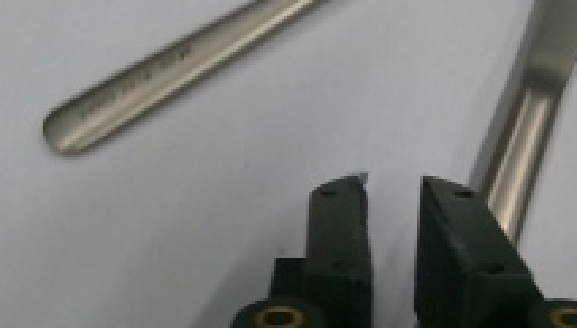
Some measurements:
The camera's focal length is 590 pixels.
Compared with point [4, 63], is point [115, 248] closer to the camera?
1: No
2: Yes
2
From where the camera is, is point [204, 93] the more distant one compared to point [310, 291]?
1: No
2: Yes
2
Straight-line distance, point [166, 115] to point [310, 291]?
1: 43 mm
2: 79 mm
2
